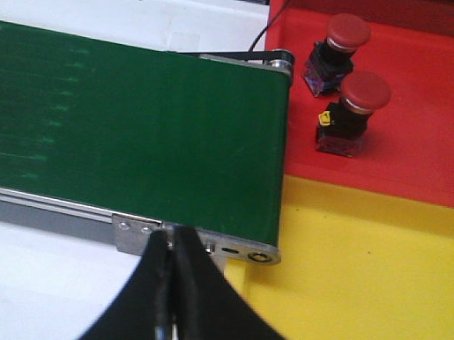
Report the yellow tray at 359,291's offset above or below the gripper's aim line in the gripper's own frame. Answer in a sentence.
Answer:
On the wrist cam picture, the yellow tray at 359,291 is away from where the fingers aim, vertically, by 15.2 centimetres down.
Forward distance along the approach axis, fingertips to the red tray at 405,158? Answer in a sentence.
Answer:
The fingertips would draw even with the red tray at 405,158 after a forward move of 27.4 centimetres.
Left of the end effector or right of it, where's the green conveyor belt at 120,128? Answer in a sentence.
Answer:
To center on the green conveyor belt at 120,128, the arm must translate left.
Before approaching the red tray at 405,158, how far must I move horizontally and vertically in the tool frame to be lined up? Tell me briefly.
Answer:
Shift 21.1 centimetres to the right and 8.2 centimetres down.
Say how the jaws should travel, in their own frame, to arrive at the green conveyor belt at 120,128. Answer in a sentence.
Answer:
Move the gripper 4.1 centimetres to the left, 3.1 centimetres down and 21.0 centimetres forward.
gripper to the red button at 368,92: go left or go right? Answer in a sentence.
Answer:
In this image, the red button at 368,92 sits on the gripper's right.
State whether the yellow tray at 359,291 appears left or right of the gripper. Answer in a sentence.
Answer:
To line up with the yellow tray at 359,291, the gripper must shift right.
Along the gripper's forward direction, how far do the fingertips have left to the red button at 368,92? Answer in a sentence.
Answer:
In the pointing direction, the distance still to close between the jaws and the red button at 368,92 is 23.6 centimetres.
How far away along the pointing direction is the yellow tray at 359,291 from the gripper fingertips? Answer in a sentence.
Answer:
The remaining forward travel before the fingers are even with the yellow tray at 359,291 is 17.7 centimetres.
